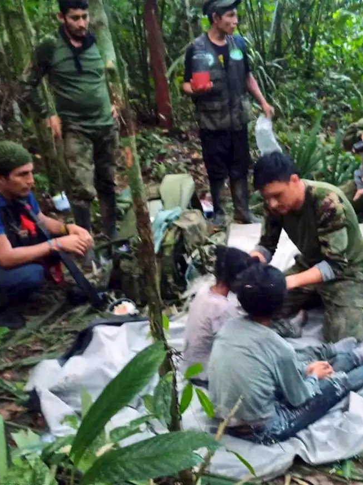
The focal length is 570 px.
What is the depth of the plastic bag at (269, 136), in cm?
530.1
